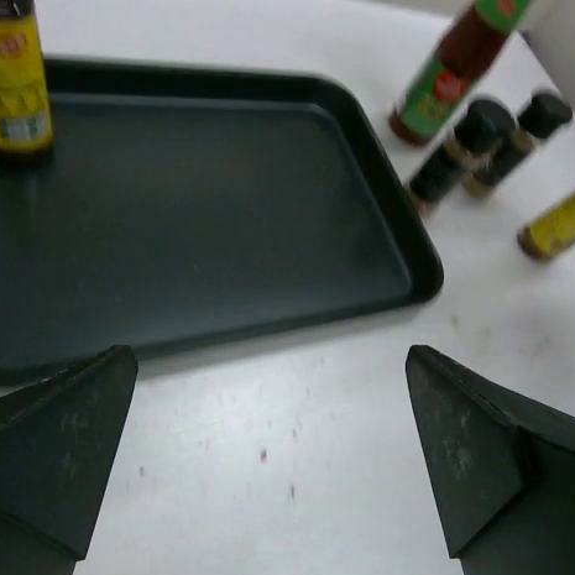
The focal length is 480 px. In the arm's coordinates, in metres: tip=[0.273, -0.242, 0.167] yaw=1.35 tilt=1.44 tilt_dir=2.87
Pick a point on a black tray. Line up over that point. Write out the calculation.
Black tray: at (209, 207)
Where the gripper would land: (177, 466)
Offset right in the image ≈ 0.001 m
Offset up in the image ≈ 0.186 m
Image right, in the arm's axes = (cos(yaw), sin(yaw)) = (cos(1.35), sin(1.35)) = (0.219, 0.976)
Image up, in the arm's axes = (-sin(yaw), cos(yaw)) = (-0.976, 0.219)
Move = offset right · image right + offset up · image up = 0.001 · (0.219, 0.976) + 0.186 · (-0.976, 0.219) = (-0.181, 0.042) m
New position = tip + move = (0.273, -0.242) + (-0.181, 0.042) = (0.092, -0.200) m
Length of the move = √((-0.181)² + 0.042²) = 0.186 m
Lined up before the move (within 0.02 m)? 0.186 ≥ 0.02, so no
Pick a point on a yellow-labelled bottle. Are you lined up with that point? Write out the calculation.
Yellow-labelled bottle: at (0, 37)
Where the gripper would land: (177, 466)
Offset right in the image ≈ -0.130 m
Offset up in the image ≈ 0.181 m
Image right, in the arm's axes = (cos(yaw), sin(yaw)) = (cos(1.35), sin(1.35)) = (0.219, 0.976)
Image up, in the arm's axes = (-sin(yaw), cos(yaw)) = (-0.976, 0.219)
Move = offset right · image right + offset up · image up = -0.130 · (0.219, 0.976) + 0.181 · (-0.976, 0.219) = (-0.205, -0.087) m
New position = tip + move = (0.273, -0.242) + (-0.205, -0.087) = (0.068, -0.329) m
Length of the move = √((-0.205)² + (-0.087)²) = 0.223 m
Lined up (within 0.02 m)? 0.223 ≥ 0.02, so no
